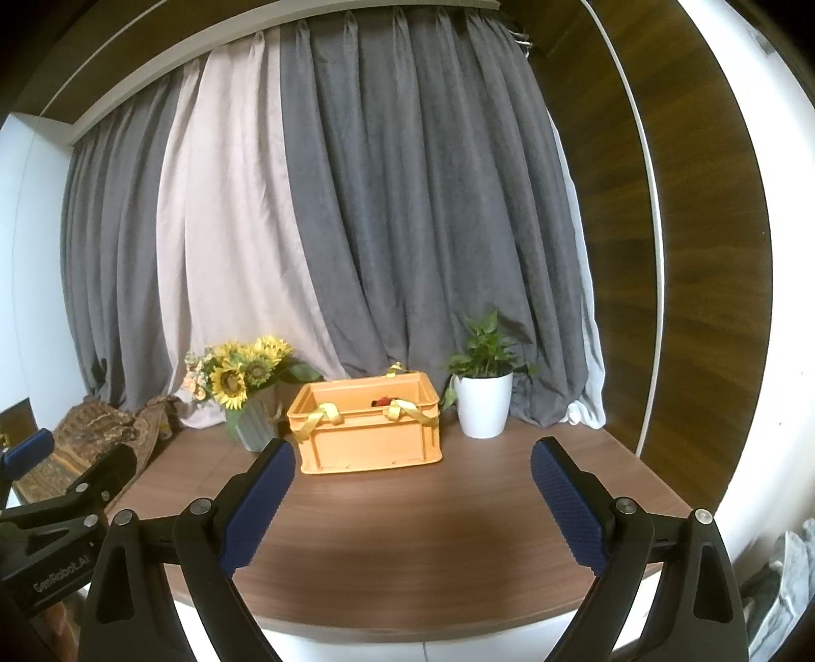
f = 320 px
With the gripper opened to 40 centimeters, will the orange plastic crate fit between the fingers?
Yes
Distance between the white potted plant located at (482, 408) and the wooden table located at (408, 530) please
I get 31.8 centimeters.
